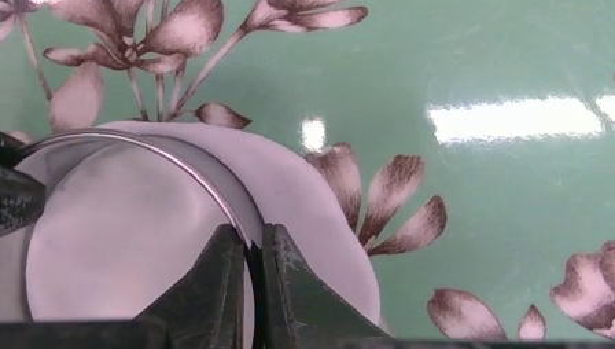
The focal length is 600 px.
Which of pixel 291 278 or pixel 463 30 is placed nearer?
pixel 291 278

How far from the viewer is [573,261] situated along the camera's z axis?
15.8cm

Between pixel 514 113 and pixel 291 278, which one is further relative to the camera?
pixel 514 113

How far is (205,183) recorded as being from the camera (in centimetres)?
15.1

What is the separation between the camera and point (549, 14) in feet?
0.50

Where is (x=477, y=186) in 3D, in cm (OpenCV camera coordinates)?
(4.4, 0.3, 15.9)

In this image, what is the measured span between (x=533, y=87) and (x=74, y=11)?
12.8 cm

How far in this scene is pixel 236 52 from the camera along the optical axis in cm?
16.2

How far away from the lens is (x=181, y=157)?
0.503 feet

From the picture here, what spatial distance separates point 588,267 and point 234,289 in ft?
0.34

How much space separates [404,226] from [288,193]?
32 mm

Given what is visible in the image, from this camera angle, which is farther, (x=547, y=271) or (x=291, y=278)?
(x=547, y=271)

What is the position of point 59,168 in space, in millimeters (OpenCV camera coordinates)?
(-67, -2, 156)

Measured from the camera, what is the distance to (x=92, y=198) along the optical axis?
0.524 feet

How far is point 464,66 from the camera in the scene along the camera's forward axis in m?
0.16

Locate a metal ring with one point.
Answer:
(126, 139)

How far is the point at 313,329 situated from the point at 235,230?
0.186 feet

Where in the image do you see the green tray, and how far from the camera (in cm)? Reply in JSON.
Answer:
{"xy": [494, 7], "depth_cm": 15.5}

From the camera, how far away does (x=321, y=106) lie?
161 millimetres
